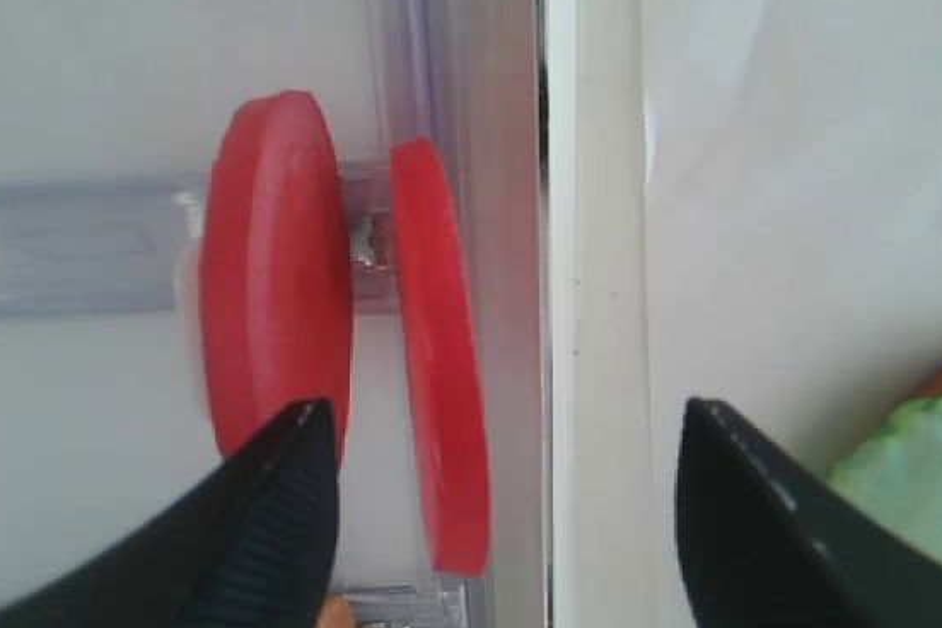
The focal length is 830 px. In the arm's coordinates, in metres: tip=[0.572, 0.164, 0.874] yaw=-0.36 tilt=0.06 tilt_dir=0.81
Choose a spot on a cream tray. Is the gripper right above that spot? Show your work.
Cream tray: at (593, 296)
Going straight down, the gripper lands at: (492, 240)
Gap right in the picture ≈ 0.026 m
Gap up in the picture ≈ -0.016 m
Picture right, in the arm's axes = (cos(yaw), sin(yaw)) = (cos(-0.36), sin(-0.36)) = (0.936, -0.352)
Picture up, in the arm's axes = (-sin(yaw), cos(yaw)) = (0.352, 0.936)
Move = gap right * picture right + gap up * picture up = 0.026 * (0.936, -0.352) + (-0.016) * (0.352, 0.936) = (0.019, -0.024) m
New position = tip + move = (0.572, 0.164) + (0.019, -0.024) = (0.591, 0.140) m
Distance to move = sqrt(0.019^2 + (-0.024)^2) = 0.031 m
Lined up (within 0.02 m)? 0.031 >= 0.02, so no
